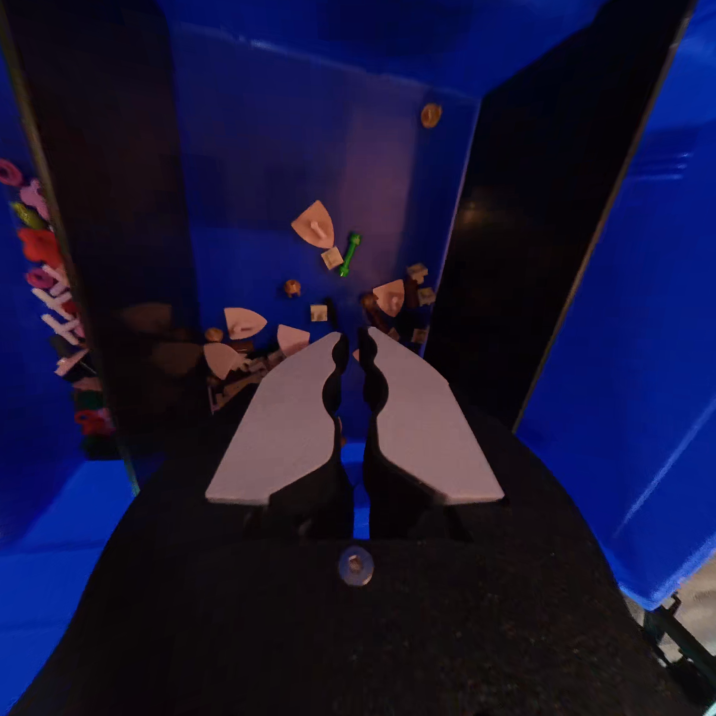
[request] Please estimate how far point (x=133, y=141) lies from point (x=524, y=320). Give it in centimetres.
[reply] 12.9
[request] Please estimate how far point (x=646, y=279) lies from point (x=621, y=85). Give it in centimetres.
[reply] 9.9
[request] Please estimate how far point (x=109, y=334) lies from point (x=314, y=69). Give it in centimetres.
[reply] 11.7
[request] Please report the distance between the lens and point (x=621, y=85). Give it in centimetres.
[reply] 7.6
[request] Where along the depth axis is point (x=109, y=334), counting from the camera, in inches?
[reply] 2.9
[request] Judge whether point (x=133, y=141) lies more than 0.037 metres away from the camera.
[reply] yes
